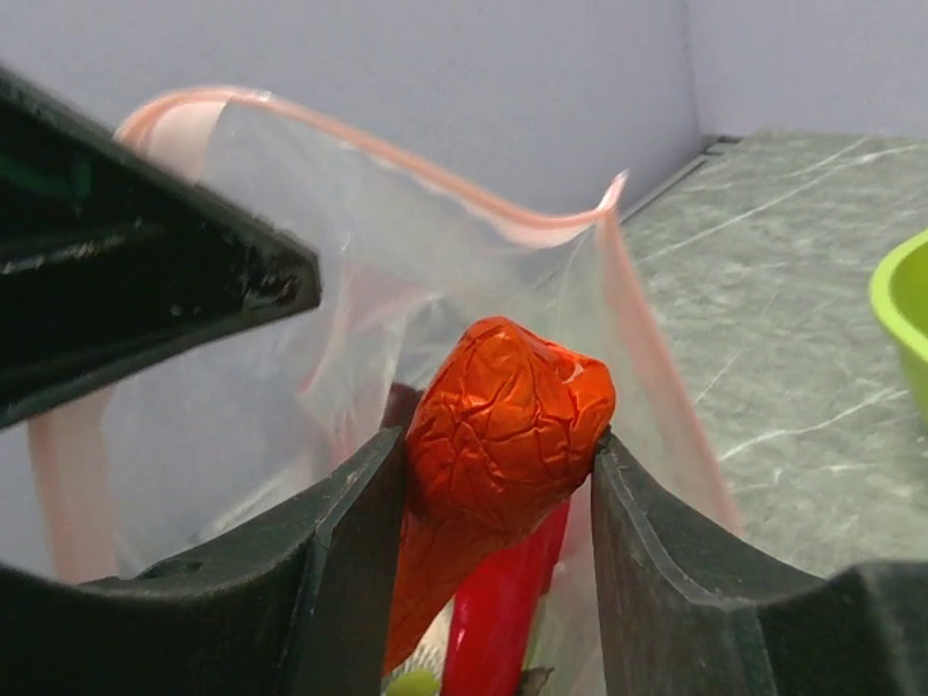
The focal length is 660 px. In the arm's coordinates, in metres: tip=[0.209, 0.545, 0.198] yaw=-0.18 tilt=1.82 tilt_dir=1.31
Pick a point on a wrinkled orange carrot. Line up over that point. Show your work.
Wrinkled orange carrot: at (519, 397)
Spot straight below the gripper: (499, 446)
Gap right in the picture ≈ 0.011 m
Gap up in the picture ≈ -0.008 m, after correcting for the viewing angle (in raw pixels, the point is above the landing spot)
Picture right, in the arm's axes = (cos(yaw), sin(yaw)) = (cos(-0.18), sin(-0.18)) = (0.984, -0.179)
Picture up, in the arm's axes = (-sin(yaw), cos(yaw)) = (0.179, 0.984)
Move = gap right · picture right + gap up · picture up = 0.011 · (0.984, -0.179) + (-0.008) · (0.179, 0.984) = (0.009, -0.010) m
Target = tip + move = (0.209, 0.545) + (0.009, -0.010) = (0.218, 0.535) m
Length of the move = √(0.009² + (-0.010)²) = 0.013 m
Already lined up (within 0.02 m)? 0.013 < 0.02, so yes
